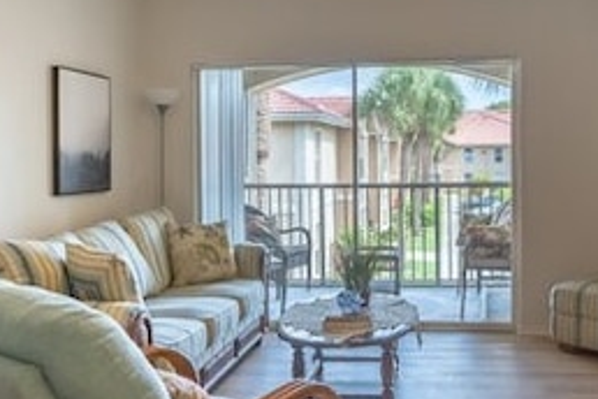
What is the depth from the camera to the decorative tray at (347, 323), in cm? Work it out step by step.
Edge pixels: (321, 329), (373, 324)
Real size across the view ≈ 23.7 cm
Apparent size = √((373 - 321)² + (329 - 324)²) = 52 px
Focal length ≈ 700 px
Distance = focal length · real size / apparent size = 700 · 23.7 / 52 = 319.0 cm
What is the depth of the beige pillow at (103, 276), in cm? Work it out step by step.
Edge pixels: (65, 274), (135, 274)
Real size across the view ≈ 30.4 cm
Apparent size = 135 - 65 = 70 px
Distance = focal length · real size / apparent size = 700 · 30.4 / 70 = 304.0 cm
